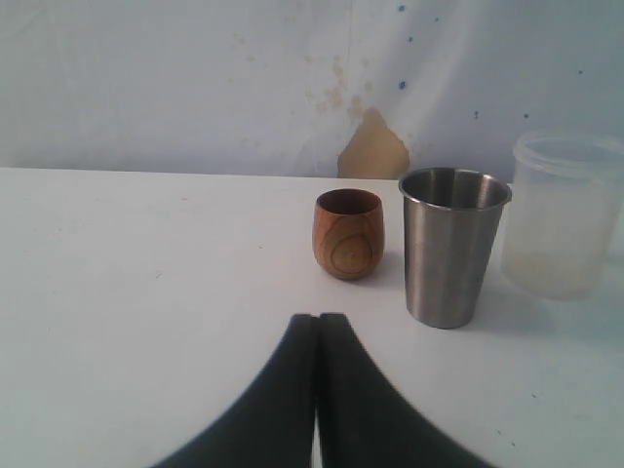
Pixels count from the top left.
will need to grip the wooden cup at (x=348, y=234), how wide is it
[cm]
7 centimetres
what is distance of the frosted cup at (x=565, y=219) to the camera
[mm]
429 millimetres
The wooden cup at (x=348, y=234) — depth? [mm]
460 millimetres
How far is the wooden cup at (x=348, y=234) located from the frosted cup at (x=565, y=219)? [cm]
19 centimetres
